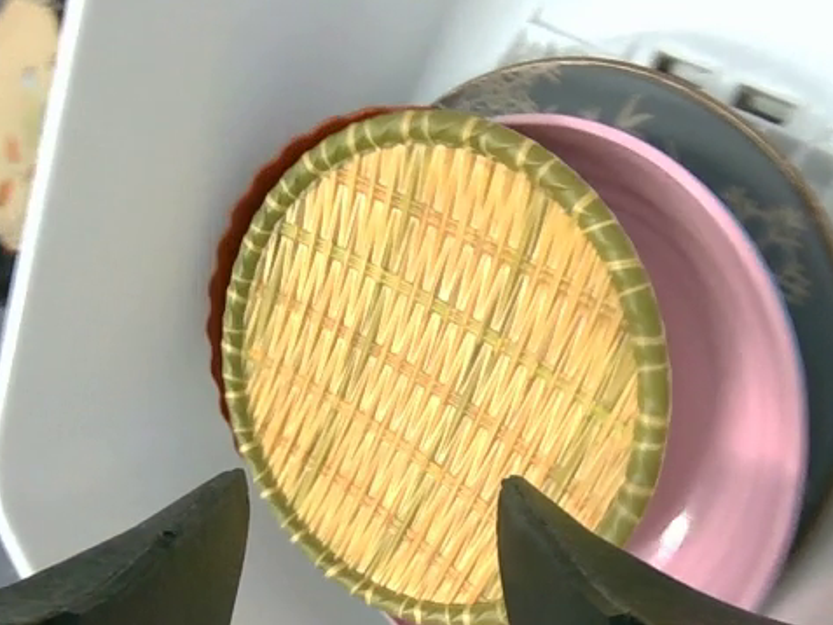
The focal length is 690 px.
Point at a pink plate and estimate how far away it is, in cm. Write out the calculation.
Position in the image: (718, 522)
Edges: (616, 129), (759, 602)
Size in pixels = sqrt((759 - 616)^2 + (602 - 129)^2) = 494 px
Real size: about 13.7 cm
Depth = focal length * real size / size in pixels = 690 * 13.7 / 494 = 19.1 cm
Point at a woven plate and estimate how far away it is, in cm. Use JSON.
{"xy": [442, 325], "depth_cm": 24.4}
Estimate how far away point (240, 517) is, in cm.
14.2
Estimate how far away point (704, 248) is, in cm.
18.3
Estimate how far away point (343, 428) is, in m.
0.27
